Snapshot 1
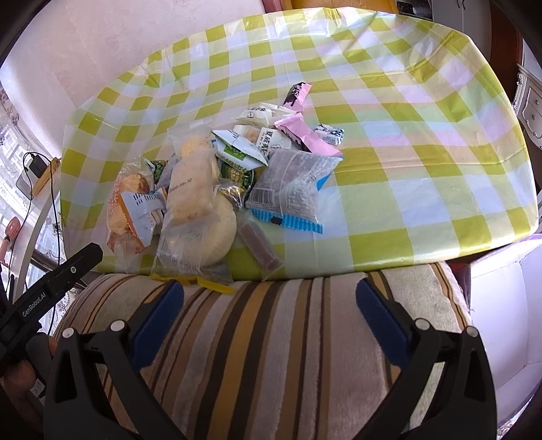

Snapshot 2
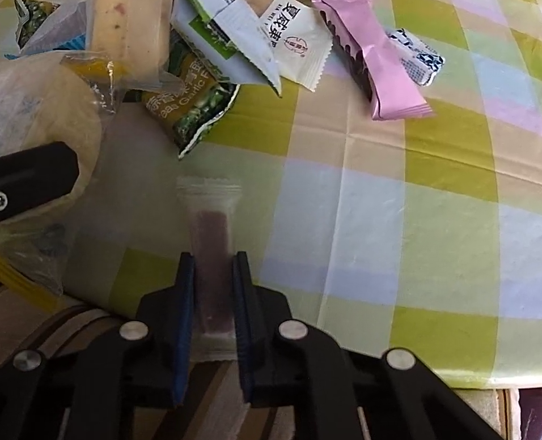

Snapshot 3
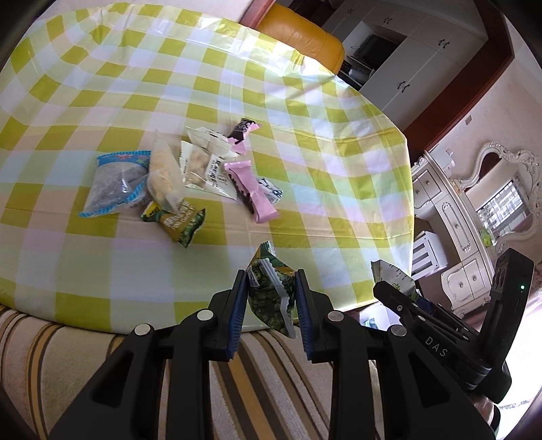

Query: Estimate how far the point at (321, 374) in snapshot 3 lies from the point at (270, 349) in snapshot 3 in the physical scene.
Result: They're about 0.049 m apart.
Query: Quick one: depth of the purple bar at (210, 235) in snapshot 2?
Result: It's roughly 0.127 m from the lens.
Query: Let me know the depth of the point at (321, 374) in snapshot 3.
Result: 0.136 m from the camera.
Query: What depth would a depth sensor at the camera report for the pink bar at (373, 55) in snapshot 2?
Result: Depth: 0.151 m.
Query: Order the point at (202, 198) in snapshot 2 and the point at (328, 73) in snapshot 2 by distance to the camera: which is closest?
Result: It's the point at (202, 198) in snapshot 2.
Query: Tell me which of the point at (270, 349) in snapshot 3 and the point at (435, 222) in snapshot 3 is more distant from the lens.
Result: The point at (435, 222) in snapshot 3 is farther.
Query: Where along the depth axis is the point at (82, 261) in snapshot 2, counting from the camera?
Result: The point at (82, 261) in snapshot 2 sits about 0.134 m away.
